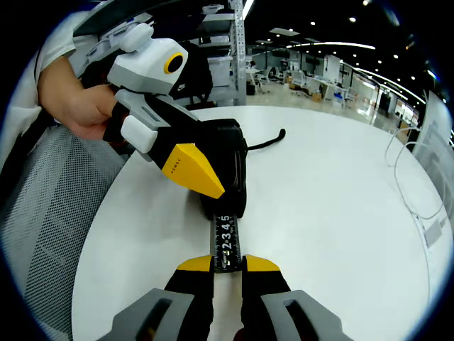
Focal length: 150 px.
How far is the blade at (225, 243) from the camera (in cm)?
12.3
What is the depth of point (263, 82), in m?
3.87
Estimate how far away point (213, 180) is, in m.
0.11
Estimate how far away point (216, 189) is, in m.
0.11
